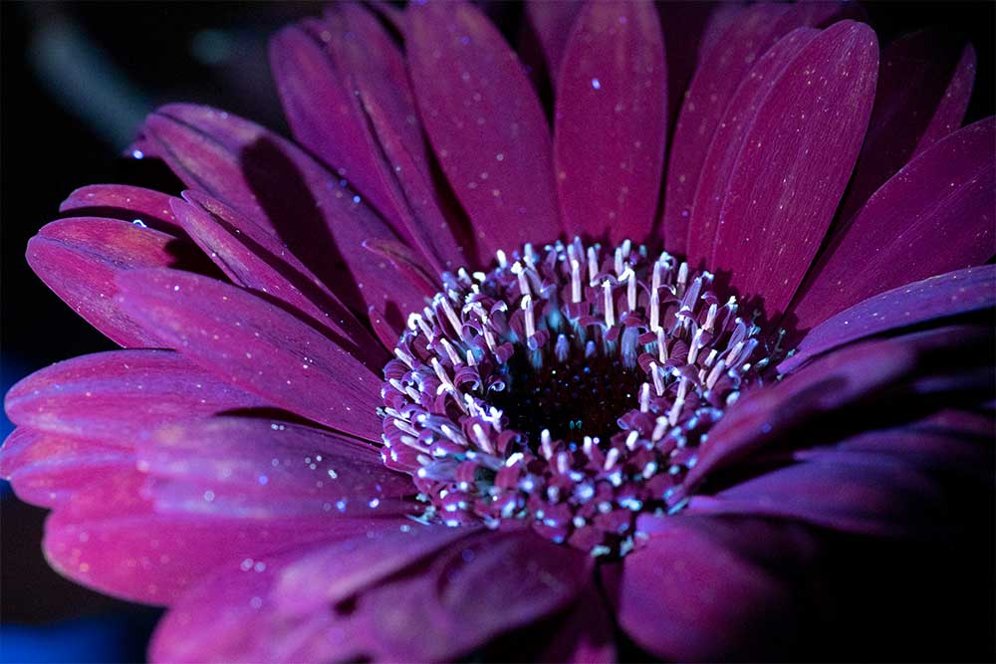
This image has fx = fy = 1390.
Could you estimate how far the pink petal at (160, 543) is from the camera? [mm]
89 millimeters, roughly.
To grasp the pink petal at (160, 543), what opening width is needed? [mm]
Roughly 8 millimeters.
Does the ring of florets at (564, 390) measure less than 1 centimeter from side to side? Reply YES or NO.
NO
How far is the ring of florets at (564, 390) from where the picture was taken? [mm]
Estimated at 119 millimeters.
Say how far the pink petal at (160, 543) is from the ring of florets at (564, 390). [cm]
Roughly 4.1 centimeters.
